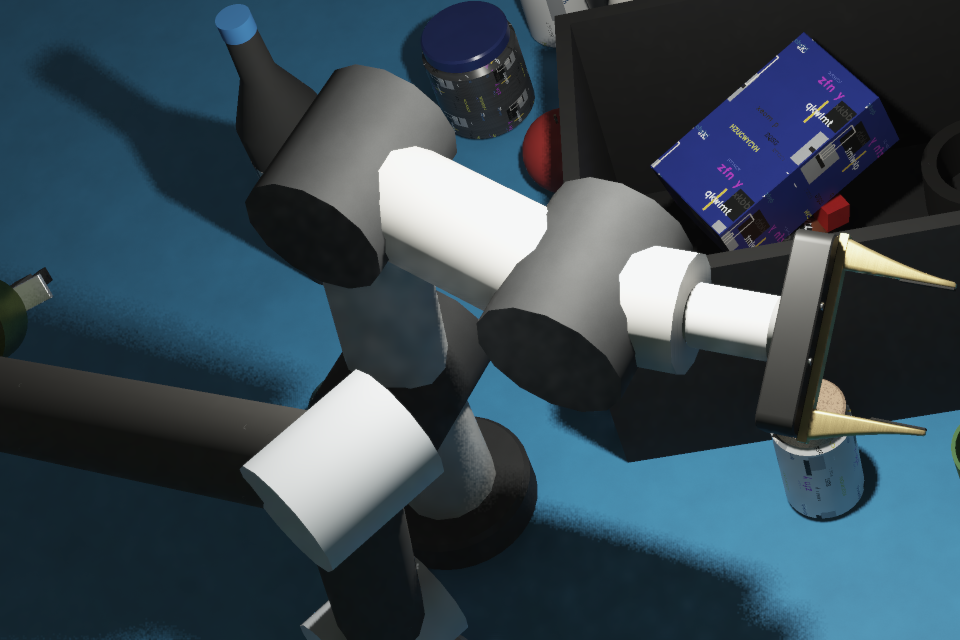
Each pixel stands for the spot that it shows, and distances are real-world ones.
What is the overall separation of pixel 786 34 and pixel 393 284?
0.480m

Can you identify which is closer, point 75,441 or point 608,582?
point 75,441

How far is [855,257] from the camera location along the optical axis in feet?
4.108

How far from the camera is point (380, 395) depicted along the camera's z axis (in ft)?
3.966

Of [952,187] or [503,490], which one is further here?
[952,187]

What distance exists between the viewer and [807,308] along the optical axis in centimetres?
124.2

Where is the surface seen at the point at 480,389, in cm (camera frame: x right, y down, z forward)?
(0.0, 5.9, 177.5)

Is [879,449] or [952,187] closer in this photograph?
[879,449]

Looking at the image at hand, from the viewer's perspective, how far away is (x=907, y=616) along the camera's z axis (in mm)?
1538

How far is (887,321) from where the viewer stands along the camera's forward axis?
1.554 m

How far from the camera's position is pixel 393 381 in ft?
4.958

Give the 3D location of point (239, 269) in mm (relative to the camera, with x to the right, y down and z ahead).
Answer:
(-224, -47, 1936)

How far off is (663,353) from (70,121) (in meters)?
1.039

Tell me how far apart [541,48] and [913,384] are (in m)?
0.584

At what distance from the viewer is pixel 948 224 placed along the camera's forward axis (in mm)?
1475

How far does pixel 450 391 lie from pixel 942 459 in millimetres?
391

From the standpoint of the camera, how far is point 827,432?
1241 mm
